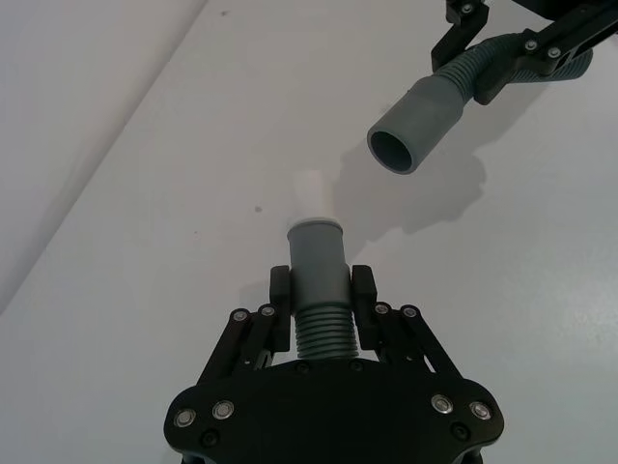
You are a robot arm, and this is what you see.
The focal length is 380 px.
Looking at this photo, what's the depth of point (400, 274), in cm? Around 25 cm.
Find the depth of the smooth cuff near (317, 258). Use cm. Around 15 cm.
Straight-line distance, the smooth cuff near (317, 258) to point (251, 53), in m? Around 0.33 m.
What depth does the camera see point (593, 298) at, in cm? Around 23 cm.
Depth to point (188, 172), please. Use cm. Around 32 cm.
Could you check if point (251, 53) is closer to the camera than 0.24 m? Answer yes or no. No.
